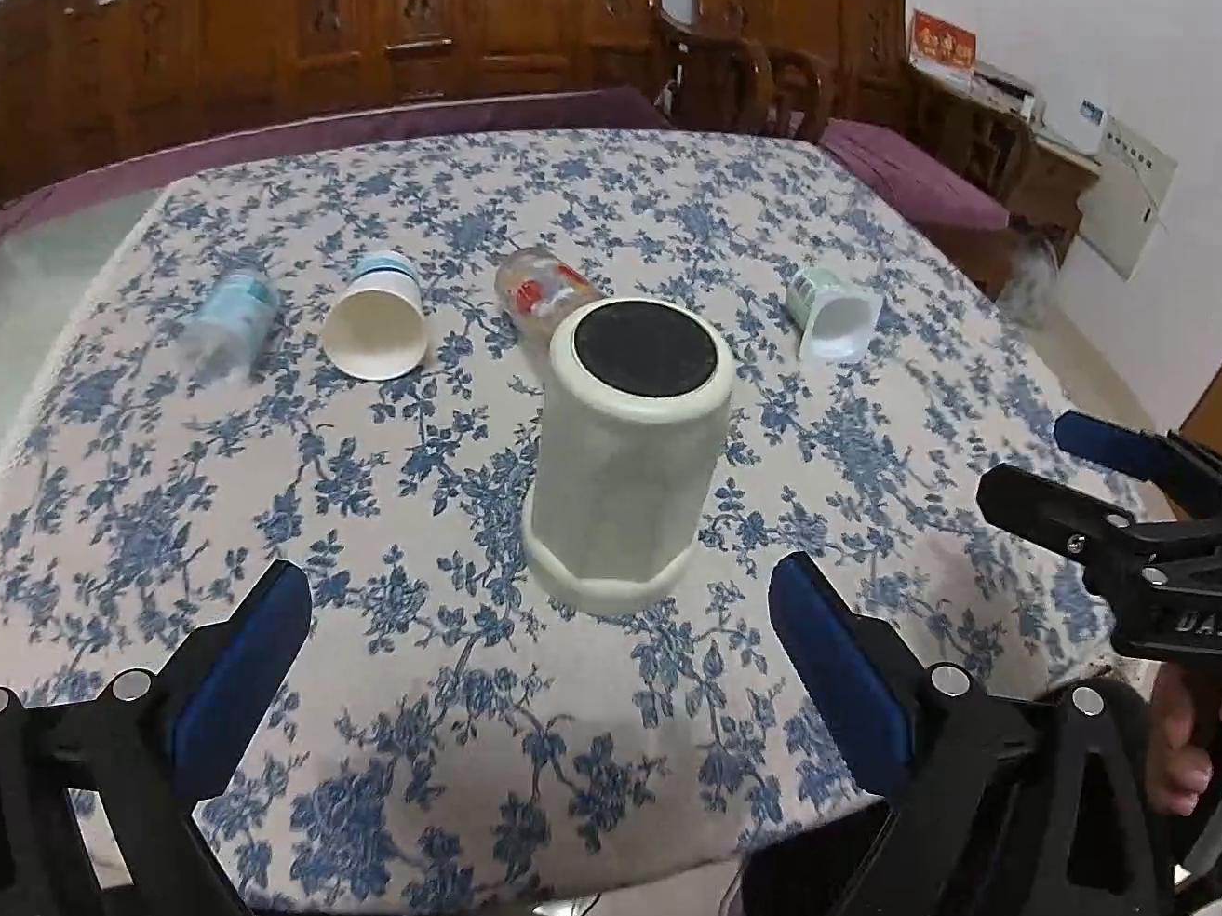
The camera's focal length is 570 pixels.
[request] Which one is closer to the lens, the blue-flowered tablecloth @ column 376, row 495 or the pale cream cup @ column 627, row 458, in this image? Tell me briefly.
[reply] The pale cream cup, I think.
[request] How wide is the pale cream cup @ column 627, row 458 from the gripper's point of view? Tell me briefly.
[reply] About 2.7 inches.
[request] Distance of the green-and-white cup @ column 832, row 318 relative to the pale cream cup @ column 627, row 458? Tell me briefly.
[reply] My estimate is 11.2 inches.
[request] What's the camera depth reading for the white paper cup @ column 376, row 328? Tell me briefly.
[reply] Looks like 14.4 inches.
